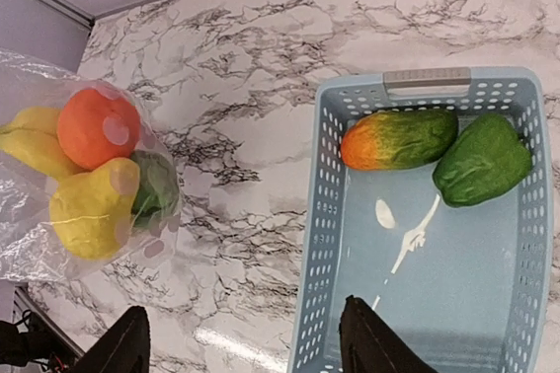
1. The grey-blue basket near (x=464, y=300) — how much sideways and how much up or down to line up? Reply in plain English.
22.0 cm to the right and 15.6 cm down to line up with the grey-blue basket.
2. How far should the end effector advance along its axis to be level with the grey-blue basket? Tell me briefly.
About 10.5 cm along the axis.
3. how far ahead along the gripper direction is the orange-green fruit near (x=387, y=140)
Tell me briefly.
About 20.5 cm, forward only.
4. What's the horizontal offset of the orange-green fruit near (x=387, y=140) from the tool tip in this view? Tell me briefly.
About 13.7 cm to the right.
